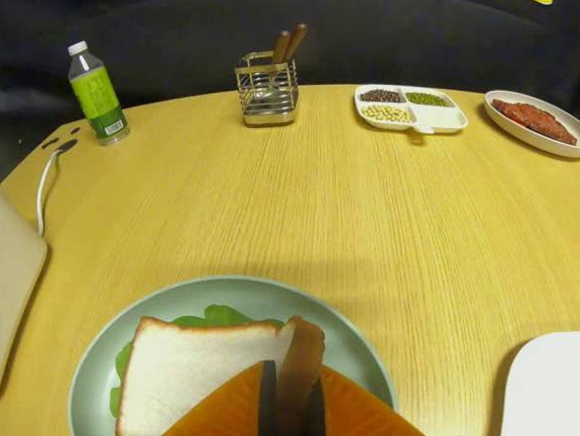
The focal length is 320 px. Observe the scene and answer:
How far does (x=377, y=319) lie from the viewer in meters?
0.204

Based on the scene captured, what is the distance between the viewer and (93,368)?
161mm

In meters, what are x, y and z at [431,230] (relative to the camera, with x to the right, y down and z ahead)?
(0.122, 0.011, 0.260)

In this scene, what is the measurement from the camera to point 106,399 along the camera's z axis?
0.509 ft

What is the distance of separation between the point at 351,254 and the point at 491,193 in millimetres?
177

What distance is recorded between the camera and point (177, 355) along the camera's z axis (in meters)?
0.156

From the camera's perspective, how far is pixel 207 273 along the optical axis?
25.0 centimetres

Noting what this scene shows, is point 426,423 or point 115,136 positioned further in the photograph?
point 115,136

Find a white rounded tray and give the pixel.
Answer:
[568,405]

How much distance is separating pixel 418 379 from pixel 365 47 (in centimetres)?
60.8

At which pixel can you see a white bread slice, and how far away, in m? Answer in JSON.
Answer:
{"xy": [193, 371], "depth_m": 0.148}

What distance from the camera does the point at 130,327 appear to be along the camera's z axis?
186 mm

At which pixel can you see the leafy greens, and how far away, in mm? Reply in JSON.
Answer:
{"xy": [208, 317], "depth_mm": 201}

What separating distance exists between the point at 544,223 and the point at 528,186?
0.216ft

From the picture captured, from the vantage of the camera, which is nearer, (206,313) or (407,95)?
(206,313)

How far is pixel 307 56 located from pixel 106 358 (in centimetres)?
61.2

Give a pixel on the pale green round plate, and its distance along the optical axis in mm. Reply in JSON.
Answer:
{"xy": [90, 396], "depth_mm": 149}

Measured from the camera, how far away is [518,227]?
250mm

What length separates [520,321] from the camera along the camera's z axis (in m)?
0.183

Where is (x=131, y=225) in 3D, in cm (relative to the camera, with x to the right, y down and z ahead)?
(-16.3, 0.6, 30.4)

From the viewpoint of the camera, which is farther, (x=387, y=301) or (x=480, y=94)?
(x=480, y=94)
